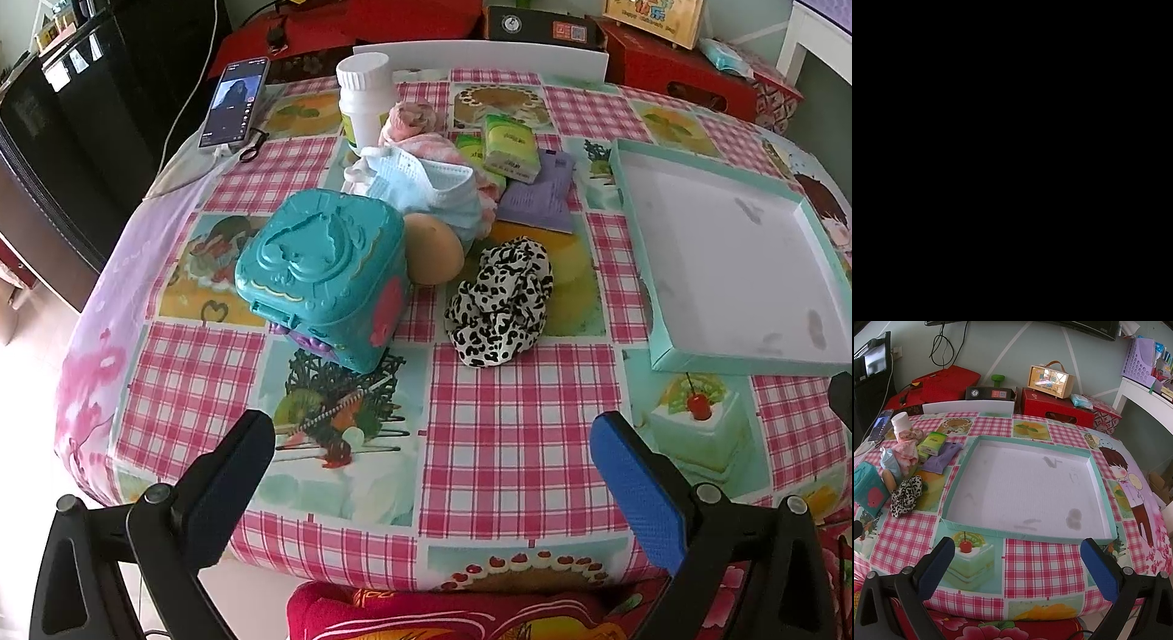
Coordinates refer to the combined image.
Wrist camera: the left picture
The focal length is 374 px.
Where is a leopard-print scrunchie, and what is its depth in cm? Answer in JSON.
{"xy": [500, 308], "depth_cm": 21.8}
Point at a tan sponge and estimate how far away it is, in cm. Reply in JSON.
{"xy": [434, 248], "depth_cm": 22.5}
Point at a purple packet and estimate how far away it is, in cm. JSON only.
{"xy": [538, 192], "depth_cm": 28.7}
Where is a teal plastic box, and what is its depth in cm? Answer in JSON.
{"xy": [324, 278], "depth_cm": 16.9}
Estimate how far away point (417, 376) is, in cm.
23.3
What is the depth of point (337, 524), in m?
0.178
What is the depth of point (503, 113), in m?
0.387
